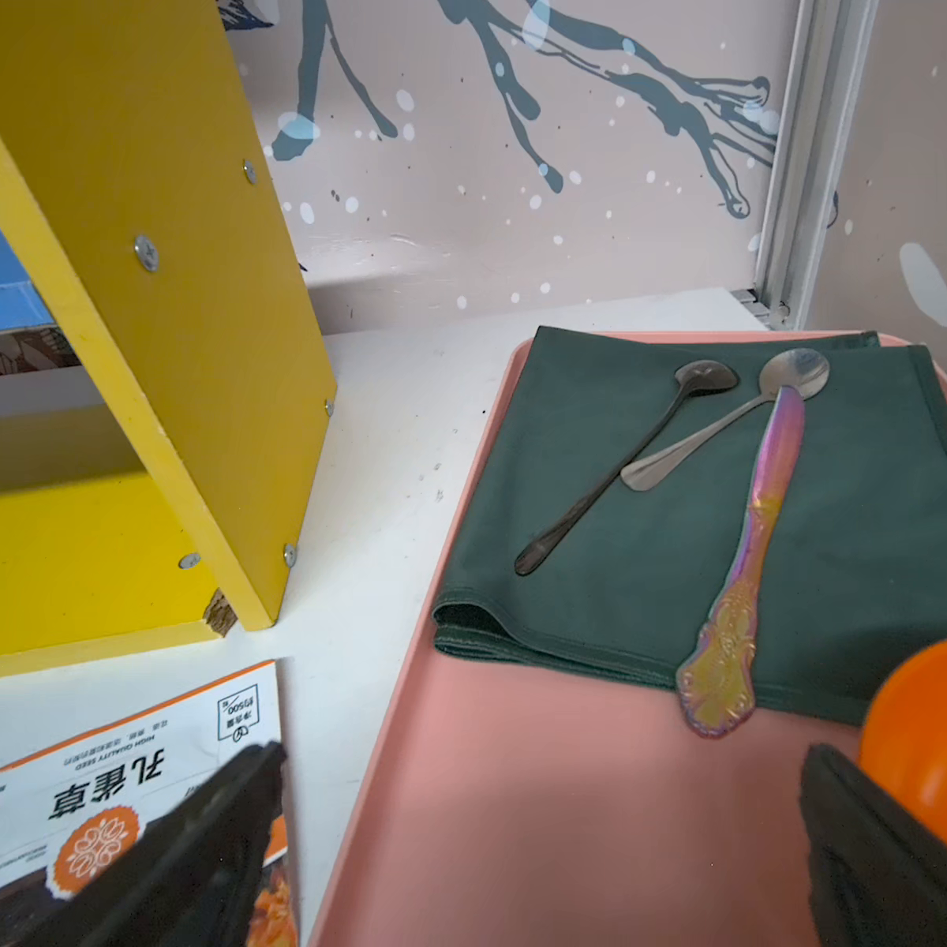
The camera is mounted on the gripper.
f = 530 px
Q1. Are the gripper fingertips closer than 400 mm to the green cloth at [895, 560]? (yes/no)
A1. Yes.

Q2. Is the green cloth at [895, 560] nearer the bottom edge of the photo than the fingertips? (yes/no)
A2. No.

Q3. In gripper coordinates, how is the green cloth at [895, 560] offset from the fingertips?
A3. 153 mm right, 46 mm down and 125 mm forward.

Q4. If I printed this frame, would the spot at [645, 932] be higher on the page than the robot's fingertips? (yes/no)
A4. No.

